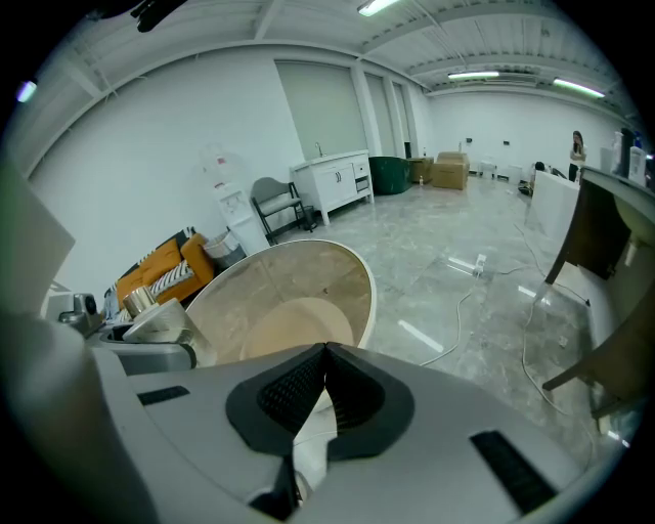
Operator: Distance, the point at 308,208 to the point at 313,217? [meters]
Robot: 0.158 meters
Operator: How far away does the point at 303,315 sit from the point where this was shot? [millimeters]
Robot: 643 millimeters
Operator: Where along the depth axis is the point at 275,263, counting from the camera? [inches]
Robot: 25.2 inches
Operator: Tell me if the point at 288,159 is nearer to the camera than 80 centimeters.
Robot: No
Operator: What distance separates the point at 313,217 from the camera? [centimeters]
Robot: 202.1 centimeters
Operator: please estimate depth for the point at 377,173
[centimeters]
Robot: 225.7 centimeters
